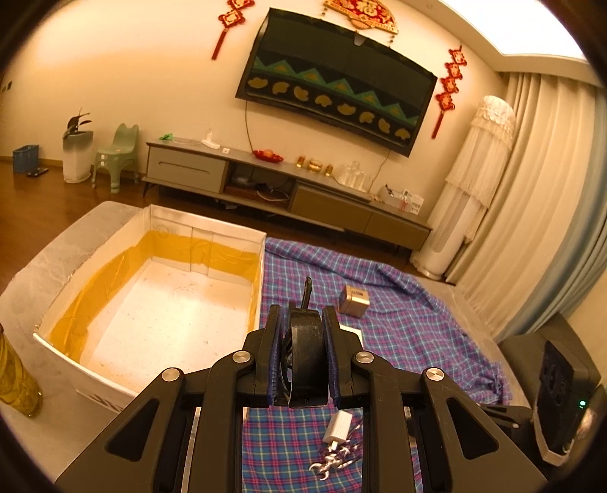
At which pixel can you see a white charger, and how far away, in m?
(337,427), 0.230 m

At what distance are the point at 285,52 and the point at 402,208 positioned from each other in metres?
1.55

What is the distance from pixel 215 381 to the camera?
0.06 meters

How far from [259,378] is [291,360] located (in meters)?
0.03

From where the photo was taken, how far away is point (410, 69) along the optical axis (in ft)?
4.13

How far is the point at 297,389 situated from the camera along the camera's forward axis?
8.5 centimetres

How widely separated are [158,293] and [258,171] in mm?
1586

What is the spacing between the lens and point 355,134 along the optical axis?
1.66 m

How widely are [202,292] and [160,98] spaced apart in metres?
1.88

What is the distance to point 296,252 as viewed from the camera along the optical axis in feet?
1.88

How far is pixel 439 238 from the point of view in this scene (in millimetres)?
1736

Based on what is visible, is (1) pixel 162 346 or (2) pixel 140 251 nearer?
(1) pixel 162 346

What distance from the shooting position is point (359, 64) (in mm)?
1260

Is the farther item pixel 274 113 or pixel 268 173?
pixel 268 173

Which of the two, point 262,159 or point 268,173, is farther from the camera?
point 268,173

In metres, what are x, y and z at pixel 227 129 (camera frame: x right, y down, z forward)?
(-0.561, -0.941, 1.566)

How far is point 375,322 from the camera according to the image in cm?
46.6

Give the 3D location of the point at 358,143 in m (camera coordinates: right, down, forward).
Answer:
(0.465, -0.866, 1.701)

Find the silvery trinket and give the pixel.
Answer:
(334,463)
